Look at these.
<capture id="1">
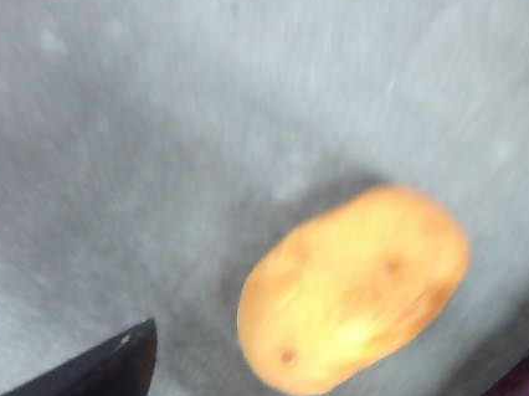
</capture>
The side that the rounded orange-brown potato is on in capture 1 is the right.
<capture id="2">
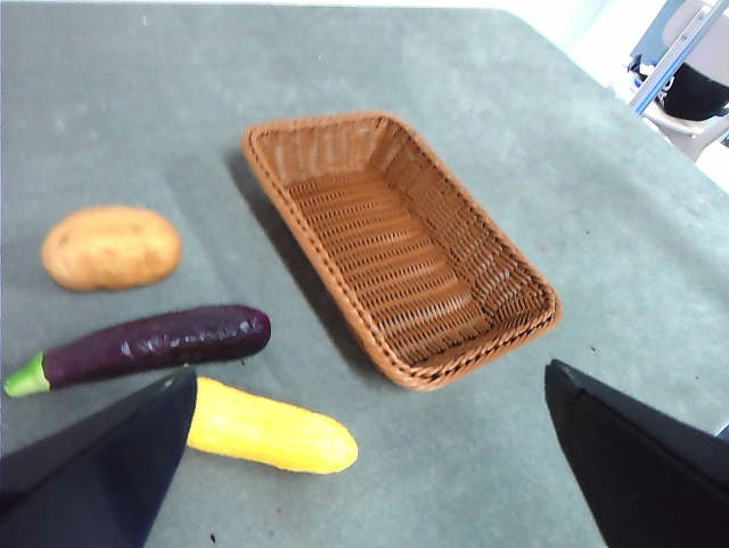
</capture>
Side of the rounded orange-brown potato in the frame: left.
